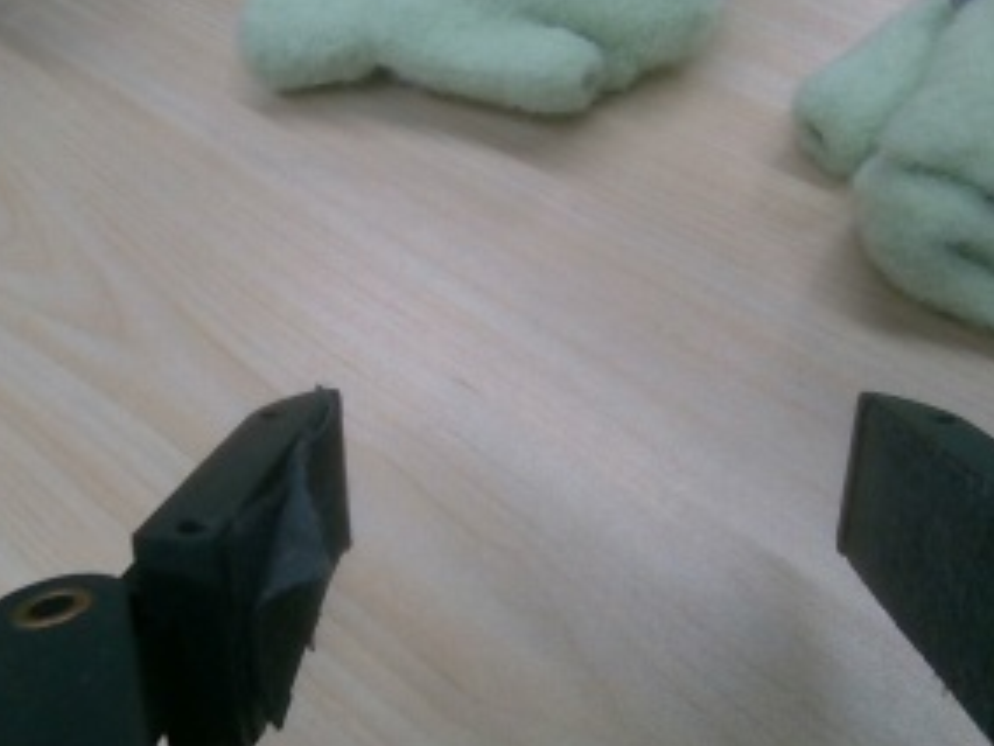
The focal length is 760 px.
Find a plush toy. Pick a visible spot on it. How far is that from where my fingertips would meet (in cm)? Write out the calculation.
Where the fingertips would meet: at (583, 429), depth ≈ 11.2 cm
Plush toy: at (516, 36), depth ≈ 18.8 cm
Ahead = object depth − fingertip depth = 18.8 − 11.2 = 7.6 cm
Right of the fingertips ≈ -1.1 cm
Down from the fingertips ≈ -9.3 cm
Distance = √(ahead² + right² + down²) = √(7.6² + (-1.1)² + (-9.3)²) = 12.1 cm
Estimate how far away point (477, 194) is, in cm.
16.9
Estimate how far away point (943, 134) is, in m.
0.142
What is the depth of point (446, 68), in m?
0.186
